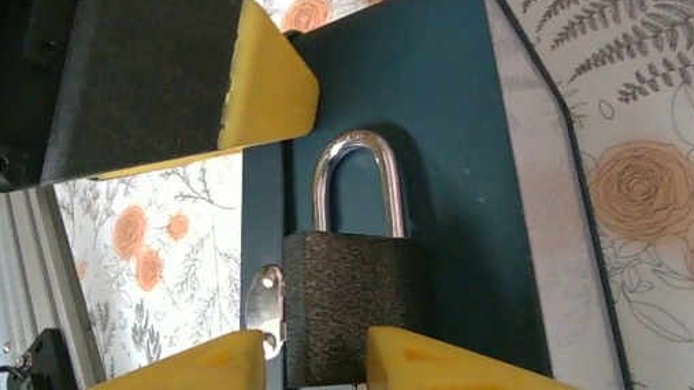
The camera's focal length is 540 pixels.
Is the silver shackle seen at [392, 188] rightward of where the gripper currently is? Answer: Yes.
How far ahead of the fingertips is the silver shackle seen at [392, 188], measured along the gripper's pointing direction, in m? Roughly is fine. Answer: 0.03 m.
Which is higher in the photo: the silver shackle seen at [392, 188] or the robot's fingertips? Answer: The silver shackle seen at [392, 188].
